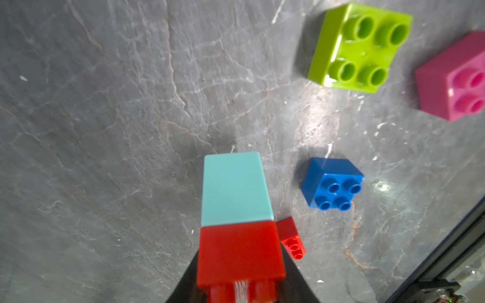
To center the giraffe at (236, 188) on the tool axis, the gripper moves 0.1in to the left and 1.4in up.
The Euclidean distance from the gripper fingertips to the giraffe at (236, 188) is 1.4in.
